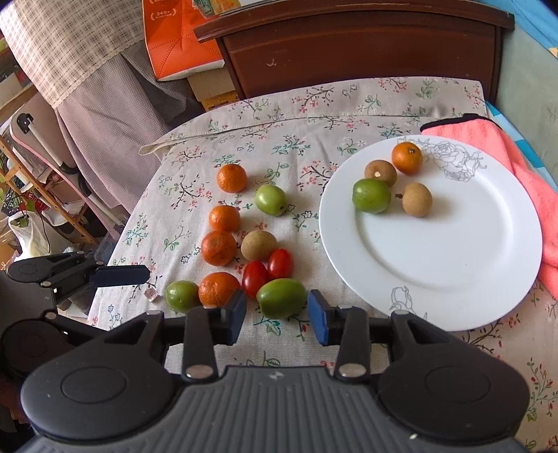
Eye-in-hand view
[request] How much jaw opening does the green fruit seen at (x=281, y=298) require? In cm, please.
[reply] 3.4 centimetres
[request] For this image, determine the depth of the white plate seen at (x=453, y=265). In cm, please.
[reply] 15.9 centimetres
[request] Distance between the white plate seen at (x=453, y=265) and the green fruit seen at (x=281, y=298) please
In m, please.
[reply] 0.131 metres
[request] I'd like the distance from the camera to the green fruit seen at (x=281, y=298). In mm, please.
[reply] 169 millimetres
